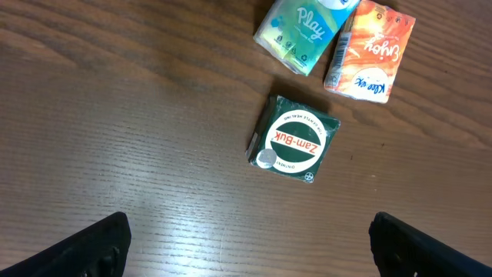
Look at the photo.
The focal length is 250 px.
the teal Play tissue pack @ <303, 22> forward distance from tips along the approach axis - 129 millimeters
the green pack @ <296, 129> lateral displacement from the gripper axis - right 40 millimeters
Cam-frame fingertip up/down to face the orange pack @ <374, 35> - up
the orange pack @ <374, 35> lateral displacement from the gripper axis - right 103 millimeters
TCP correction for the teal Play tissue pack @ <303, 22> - right 41 millimeters, up 69 millimeters
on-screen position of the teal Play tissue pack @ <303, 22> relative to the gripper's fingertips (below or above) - above
